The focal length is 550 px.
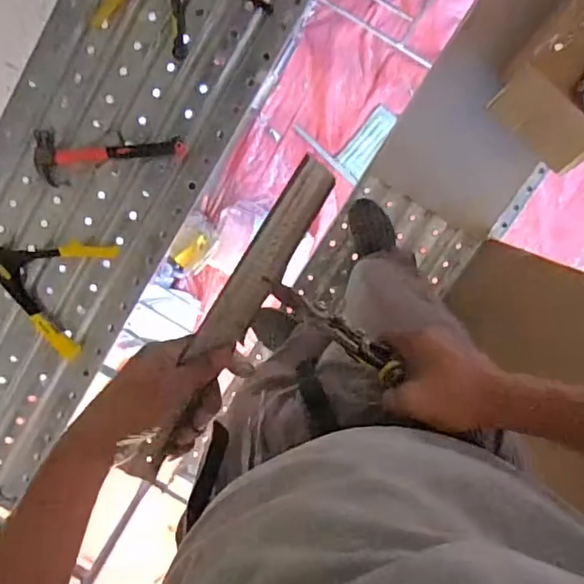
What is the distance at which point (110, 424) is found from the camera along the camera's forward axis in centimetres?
45.2

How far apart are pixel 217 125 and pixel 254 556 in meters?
0.77

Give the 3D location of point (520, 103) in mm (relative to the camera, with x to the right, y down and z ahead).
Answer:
(507, -420, 1218)

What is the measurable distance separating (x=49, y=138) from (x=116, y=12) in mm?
244

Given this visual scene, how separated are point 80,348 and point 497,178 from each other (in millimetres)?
1001

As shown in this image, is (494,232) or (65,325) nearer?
(65,325)

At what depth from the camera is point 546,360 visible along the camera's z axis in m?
1.15

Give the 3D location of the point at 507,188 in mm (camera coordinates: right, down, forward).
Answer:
(511, -246, 1305)

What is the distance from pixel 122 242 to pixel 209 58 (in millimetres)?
358

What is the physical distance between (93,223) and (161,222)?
0.12m

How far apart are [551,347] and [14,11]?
4.041ft

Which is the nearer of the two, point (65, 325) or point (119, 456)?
point (119, 456)

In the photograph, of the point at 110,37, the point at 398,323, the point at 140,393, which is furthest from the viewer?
the point at 110,37

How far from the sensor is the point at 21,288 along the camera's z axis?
3.269ft

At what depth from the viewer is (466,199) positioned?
1332 millimetres

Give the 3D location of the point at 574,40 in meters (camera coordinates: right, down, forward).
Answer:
(0.639, -0.570, 1.241)

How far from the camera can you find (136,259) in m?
1.00

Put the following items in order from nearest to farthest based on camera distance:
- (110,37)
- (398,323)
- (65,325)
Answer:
(398,323) → (110,37) → (65,325)

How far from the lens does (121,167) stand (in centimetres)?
94.9

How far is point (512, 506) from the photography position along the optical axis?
1.166ft

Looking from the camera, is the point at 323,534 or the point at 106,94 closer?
the point at 323,534

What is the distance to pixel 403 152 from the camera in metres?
1.29

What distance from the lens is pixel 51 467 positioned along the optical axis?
42.6 centimetres
